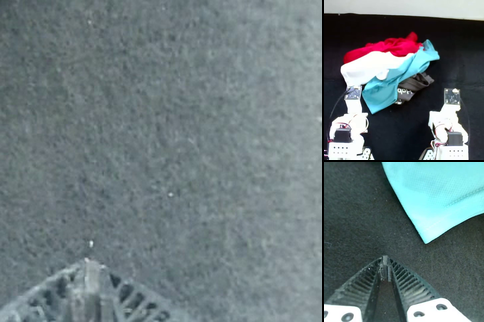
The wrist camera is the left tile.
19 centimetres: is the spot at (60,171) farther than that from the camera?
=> Nope.
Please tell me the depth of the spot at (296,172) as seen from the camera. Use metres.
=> It's about 0.147 metres away.
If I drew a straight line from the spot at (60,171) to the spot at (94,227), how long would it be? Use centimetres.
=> It comes to 1.8 centimetres.
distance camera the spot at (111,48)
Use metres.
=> 0.154 metres from the camera.
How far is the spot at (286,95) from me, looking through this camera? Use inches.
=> The spot at (286,95) sits about 5.9 inches away.
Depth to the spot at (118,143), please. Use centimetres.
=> Its depth is about 14.9 centimetres.
